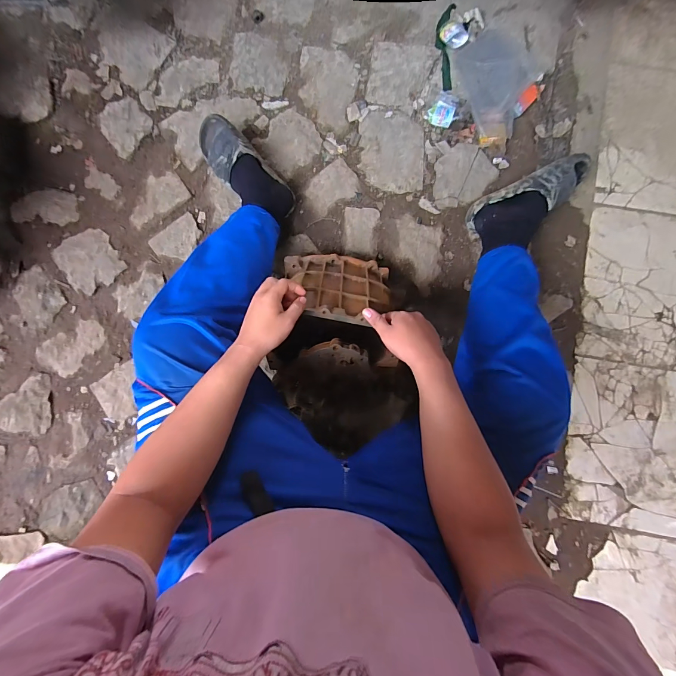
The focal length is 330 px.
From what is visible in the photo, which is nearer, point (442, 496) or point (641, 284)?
point (442, 496)

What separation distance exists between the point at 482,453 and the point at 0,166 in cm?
138.3

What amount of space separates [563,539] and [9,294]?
1.597 m

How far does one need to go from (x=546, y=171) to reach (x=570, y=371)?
0.490m

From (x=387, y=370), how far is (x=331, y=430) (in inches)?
8.24

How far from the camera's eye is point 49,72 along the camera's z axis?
0.975 meters

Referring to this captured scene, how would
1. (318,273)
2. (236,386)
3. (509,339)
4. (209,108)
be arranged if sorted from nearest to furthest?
(236,386) < (509,339) < (318,273) < (209,108)

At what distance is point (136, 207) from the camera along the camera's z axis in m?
0.937

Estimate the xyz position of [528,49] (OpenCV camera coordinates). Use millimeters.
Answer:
(504, -764, 885)

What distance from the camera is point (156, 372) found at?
0.514 meters

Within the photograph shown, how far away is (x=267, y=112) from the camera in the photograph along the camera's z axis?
3.078ft

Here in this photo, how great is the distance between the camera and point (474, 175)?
2.926 ft

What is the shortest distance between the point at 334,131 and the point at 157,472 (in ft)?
3.051

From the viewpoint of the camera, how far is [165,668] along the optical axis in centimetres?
21.8

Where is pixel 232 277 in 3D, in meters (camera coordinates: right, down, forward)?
(-0.203, -0.116, 0.645)

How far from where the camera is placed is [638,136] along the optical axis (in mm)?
863

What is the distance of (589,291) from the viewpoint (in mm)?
870

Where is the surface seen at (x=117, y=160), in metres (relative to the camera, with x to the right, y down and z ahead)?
(-0.630, -0.507, 0.955)

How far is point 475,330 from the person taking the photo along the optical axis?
0.685m

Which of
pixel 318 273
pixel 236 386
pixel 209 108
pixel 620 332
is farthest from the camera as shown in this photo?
pixel 209 108

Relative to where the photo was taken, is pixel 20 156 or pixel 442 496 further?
pixel 20 156

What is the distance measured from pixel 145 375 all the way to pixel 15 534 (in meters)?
0.755

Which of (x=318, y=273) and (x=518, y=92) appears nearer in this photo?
(x=318, y=273)
